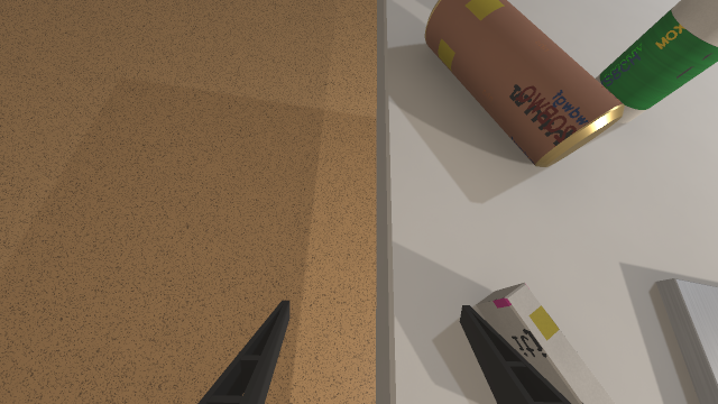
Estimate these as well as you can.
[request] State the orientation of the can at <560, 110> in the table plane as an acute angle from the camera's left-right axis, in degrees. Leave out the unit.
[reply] 60
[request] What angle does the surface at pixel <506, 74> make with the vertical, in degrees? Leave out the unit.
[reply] 25
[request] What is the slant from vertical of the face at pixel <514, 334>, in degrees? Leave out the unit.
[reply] 0
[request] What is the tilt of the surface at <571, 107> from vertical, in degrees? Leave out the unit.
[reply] 48
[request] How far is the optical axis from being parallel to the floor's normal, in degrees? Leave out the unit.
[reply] 29
